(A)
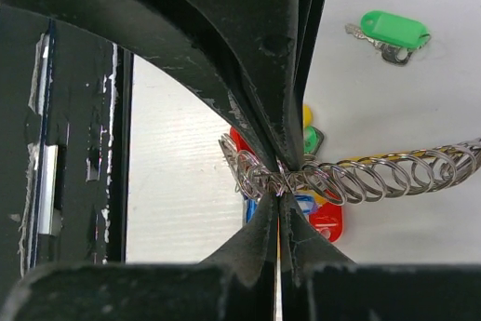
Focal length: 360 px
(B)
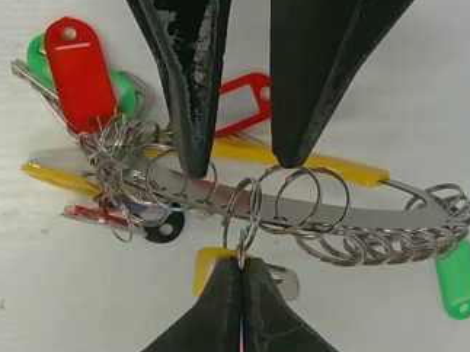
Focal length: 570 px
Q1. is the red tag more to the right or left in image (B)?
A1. left

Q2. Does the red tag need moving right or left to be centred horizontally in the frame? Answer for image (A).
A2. left

